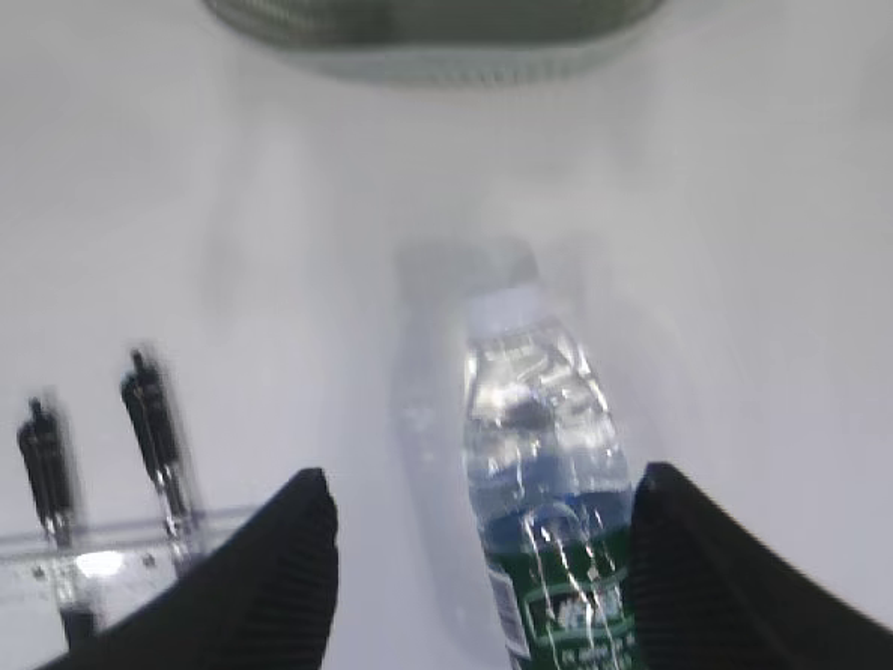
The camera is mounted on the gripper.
aim check on the bottle at pixel 546,466, tolerance 0.05 m
(Y/N)
=> N.
Gripper needs to go left or right to reach the pen at pixel 38,439?
=> left
Distance the end effector must still advance to come level with the bottle at pixel 546,466 (m)?
=> 0.126
What forward distance along the approach axis separates the fingertips from the pen at pixel 38,439 (m)?
=> 0.173
